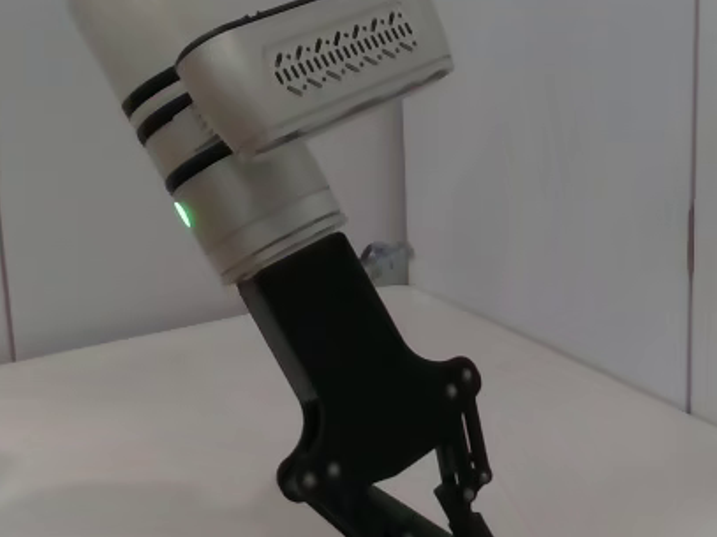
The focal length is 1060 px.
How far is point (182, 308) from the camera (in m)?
1.008
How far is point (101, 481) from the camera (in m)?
0.682
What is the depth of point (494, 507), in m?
0.644
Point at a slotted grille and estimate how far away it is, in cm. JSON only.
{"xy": [332, 57], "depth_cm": 41.6}
